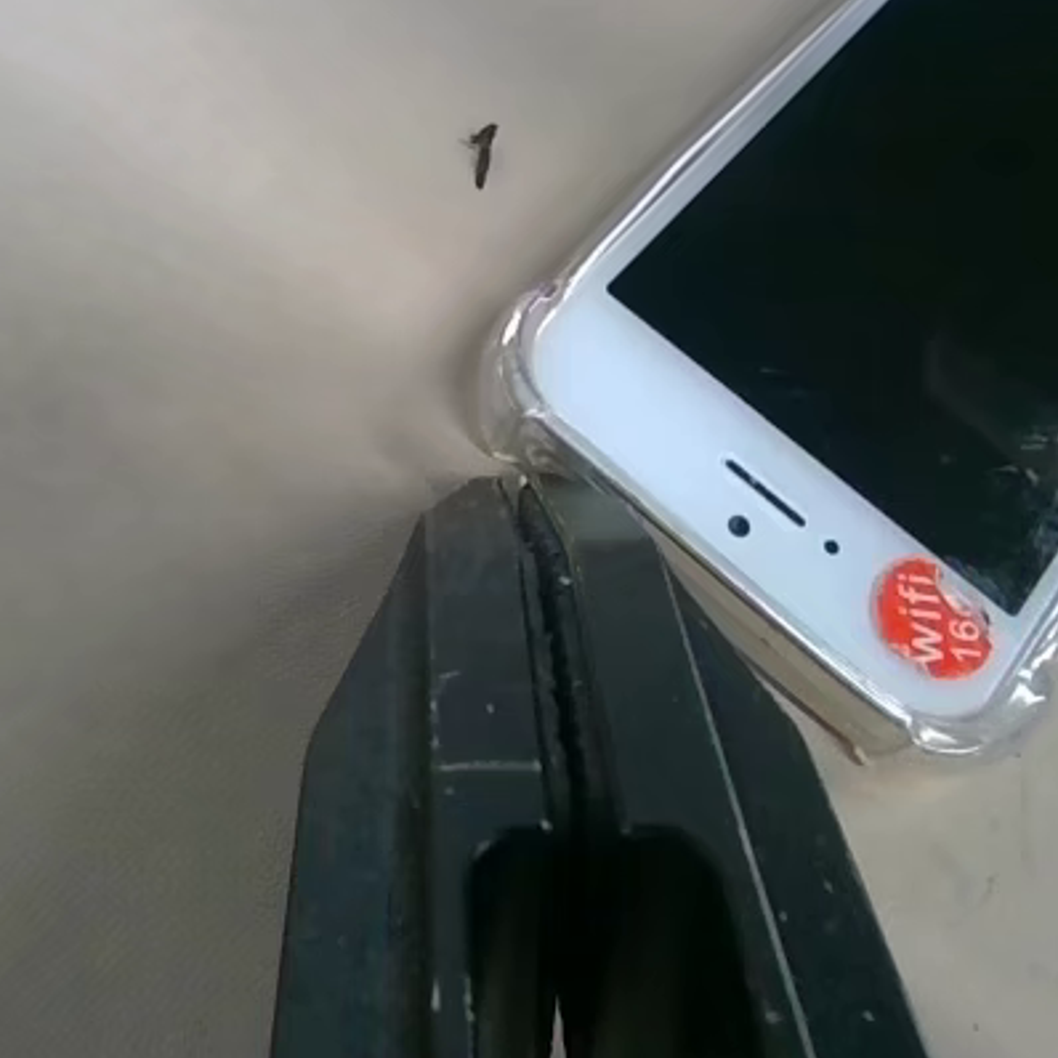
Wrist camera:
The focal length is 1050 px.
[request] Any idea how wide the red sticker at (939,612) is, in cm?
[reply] 1.2 cm
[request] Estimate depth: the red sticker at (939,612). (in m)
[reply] 0.099 m
